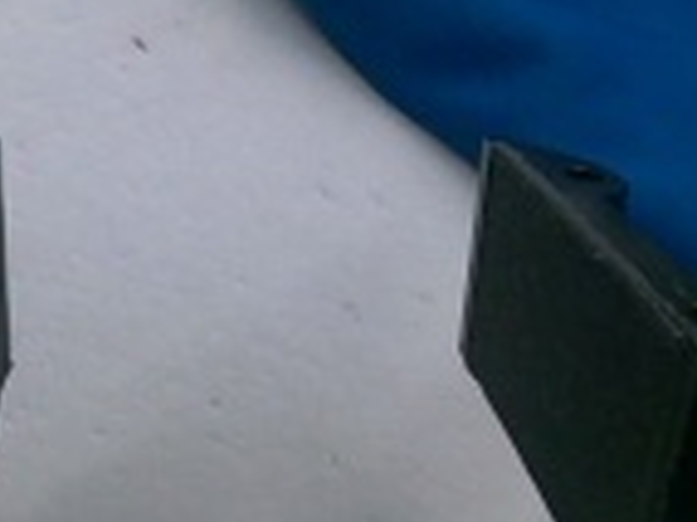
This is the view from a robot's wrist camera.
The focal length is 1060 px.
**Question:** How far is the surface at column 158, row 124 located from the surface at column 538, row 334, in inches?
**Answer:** 2.7

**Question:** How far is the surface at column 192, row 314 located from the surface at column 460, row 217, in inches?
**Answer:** 1.6

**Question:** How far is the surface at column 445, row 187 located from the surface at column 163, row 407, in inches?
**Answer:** 2.1

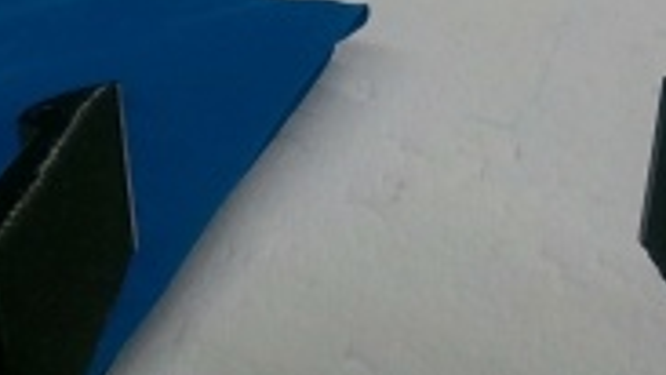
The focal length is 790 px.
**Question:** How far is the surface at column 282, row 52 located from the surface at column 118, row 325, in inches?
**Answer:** 3.3

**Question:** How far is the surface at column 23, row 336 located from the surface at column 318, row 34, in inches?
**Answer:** 5.9

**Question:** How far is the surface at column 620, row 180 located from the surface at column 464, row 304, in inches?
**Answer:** 1.9

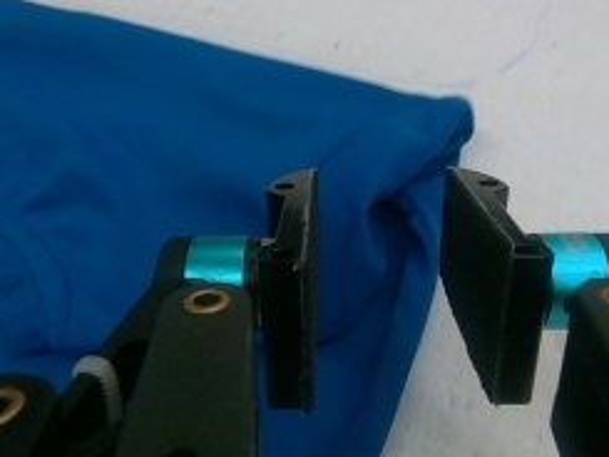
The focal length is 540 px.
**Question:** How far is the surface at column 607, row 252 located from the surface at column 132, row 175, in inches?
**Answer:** 6.1

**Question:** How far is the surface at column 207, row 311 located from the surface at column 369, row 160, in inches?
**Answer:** 4.1

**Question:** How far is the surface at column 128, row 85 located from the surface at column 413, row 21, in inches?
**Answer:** 4.8

